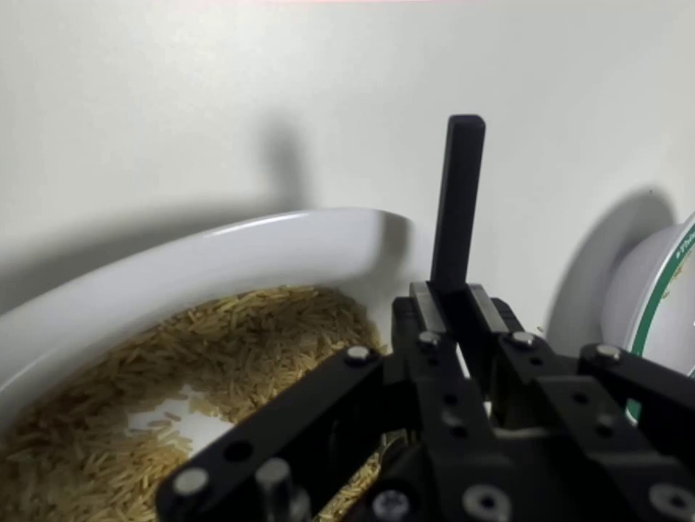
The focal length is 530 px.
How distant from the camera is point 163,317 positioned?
0.166 meters

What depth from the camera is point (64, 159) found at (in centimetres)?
15.1

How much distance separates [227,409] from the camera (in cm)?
19.7

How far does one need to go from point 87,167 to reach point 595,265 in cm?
30.6

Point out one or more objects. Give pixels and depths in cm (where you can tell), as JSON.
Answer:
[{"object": "pale dish", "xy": [323, 235]}, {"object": "spoon", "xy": [458, 196], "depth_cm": 15.6}, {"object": "brown rice", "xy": [245, 341], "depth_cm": 18.9}]

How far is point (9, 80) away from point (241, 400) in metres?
0.125

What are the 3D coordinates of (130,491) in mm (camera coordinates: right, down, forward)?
(-74, 78, 181)

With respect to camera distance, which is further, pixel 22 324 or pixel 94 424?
pixel 94 424

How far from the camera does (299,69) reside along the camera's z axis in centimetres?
18.2

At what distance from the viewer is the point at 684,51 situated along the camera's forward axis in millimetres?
324

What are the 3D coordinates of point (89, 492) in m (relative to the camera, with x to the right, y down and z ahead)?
(-0.082, 0.074, 0.171)

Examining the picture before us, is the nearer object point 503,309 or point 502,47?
point 503,309

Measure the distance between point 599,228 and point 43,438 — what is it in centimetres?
31.4

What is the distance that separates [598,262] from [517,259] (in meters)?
0.091

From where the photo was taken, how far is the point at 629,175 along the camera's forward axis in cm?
33.3

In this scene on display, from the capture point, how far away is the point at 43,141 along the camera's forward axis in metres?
0.146

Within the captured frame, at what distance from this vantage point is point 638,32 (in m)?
0.289

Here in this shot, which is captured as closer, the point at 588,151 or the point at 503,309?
the point at 503,309
